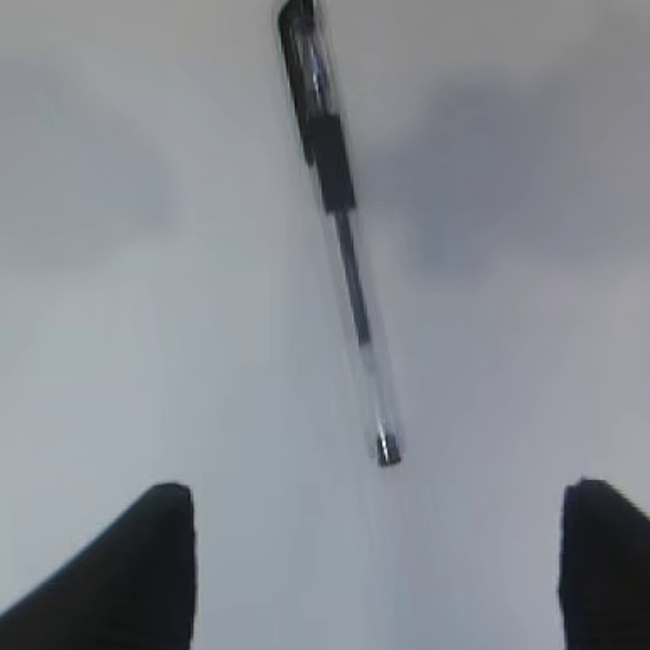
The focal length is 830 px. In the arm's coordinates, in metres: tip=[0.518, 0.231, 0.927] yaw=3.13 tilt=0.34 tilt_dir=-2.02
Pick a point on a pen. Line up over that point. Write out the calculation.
Pen: at (309, 68)
Spot straight below the gripper: (303, 391)
Offset right in the image ≈ 0.001 m
Offset up in the image ≈ 0.103 m
Image right, in the arm's axes = (cos(yaw), sin(yaw)) = (cos(3.13), sin(3.13)) = (-1.000, 0.012)
Image up, in the arm's axes = (-sin(yaw), cos(yaw)) = (-0.012, -1.000)
Move = offset right · image right + offset up · image up = 0.001 · (-1.000, 0.012) + 0.103 · (-0.012, -1.000) = (-0.002, -0.103) m
New position = tip + move = (0.518, 0.231) + (-0.002, -0.103) = (0.516, 0.128) m
Distance to move = √((-0.002)² + (-0.103)²) = 0.103 m
Lined up before the move (within 0.02 m)? 0.103 ≥ 0.02, so no
